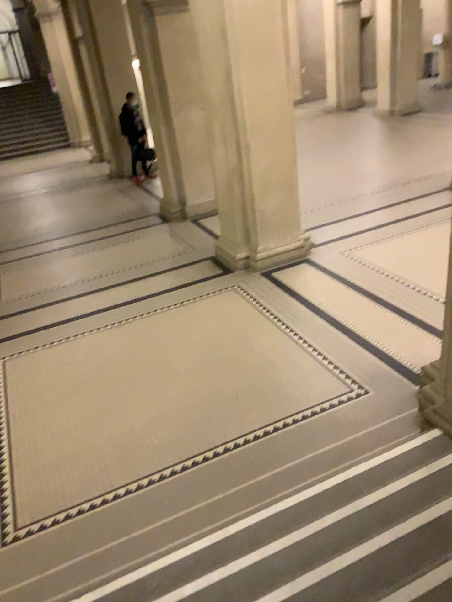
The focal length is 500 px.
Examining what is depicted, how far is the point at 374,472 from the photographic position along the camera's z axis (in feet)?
9.48

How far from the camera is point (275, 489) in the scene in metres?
3.10

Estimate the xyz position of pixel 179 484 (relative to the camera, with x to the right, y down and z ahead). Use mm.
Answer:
(-303, 1255, 3287)

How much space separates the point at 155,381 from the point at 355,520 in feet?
7.56

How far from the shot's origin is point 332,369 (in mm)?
4172

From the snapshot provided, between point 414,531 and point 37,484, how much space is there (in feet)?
8.02

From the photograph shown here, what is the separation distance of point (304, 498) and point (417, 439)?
3.08 feet

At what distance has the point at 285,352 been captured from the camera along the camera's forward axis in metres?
4.50

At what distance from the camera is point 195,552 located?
2.64 meters

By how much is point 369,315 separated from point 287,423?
163 centimetres

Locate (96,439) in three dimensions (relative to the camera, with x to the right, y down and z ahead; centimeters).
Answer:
(-97, 109, 375)

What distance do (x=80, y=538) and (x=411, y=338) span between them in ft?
10.1

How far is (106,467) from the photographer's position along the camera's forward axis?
3.48 meters

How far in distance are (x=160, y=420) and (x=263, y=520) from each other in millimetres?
1357

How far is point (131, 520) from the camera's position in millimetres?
3074

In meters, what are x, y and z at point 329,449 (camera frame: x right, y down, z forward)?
(0.71, 1.05, 3.39)

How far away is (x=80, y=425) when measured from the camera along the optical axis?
3.92 meters

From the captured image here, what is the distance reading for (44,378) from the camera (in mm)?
4598
